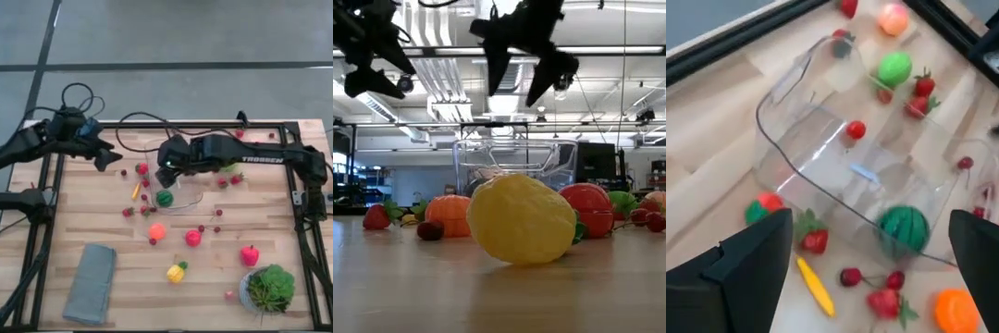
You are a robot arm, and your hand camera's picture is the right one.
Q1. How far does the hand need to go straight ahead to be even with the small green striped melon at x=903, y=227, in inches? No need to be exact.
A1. Approximately 8 inches.

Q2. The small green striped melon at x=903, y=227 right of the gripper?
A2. Yes

